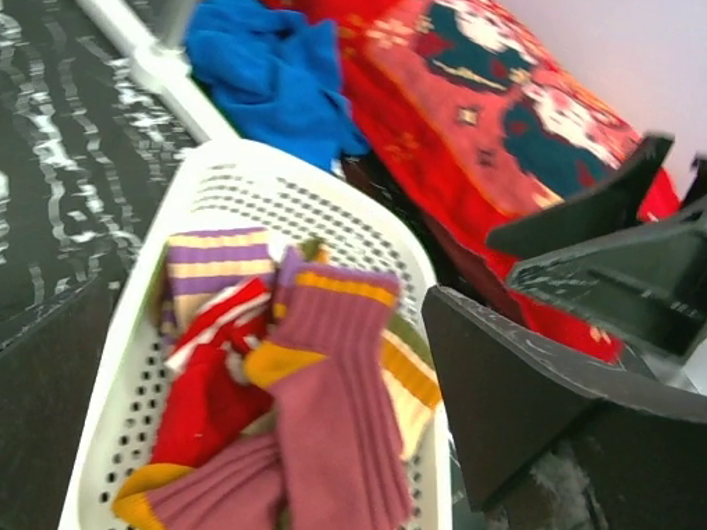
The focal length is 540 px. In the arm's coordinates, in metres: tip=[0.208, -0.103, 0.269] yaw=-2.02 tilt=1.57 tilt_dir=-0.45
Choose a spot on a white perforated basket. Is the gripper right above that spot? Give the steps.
White perforated basket: pixel (233, 182)
Spot straight below the gripper: (75, 502)
Gap right in the image ≈ 0.066 m
Gap up in the image ≈ 0.255 m
Image right, in the arm's axes = (cos(yaw), sin(yaw)) = (cos(-2.02), sin(-2.02)) = (-0.434, -0.901)
Image up, in the arm's axes = (-sin(yaw), cos(yaw)) = (0.901, -0.434)
Move = gap right × image right + gap up × image up = 0.066 × (-0.434, -0.901) + 0.255 × (0.901, -0.434) = (0.201, -0.170) m
Goal = tip + move = (0.208, -0.103) + (0.201, -0.170) = (0.409, -0.273) m
Length of the move = √(0.201² + (-0.170)²) = 0.263 m
Lined up (within 0.02 m)? 0.263 ≥ 0.02, so no
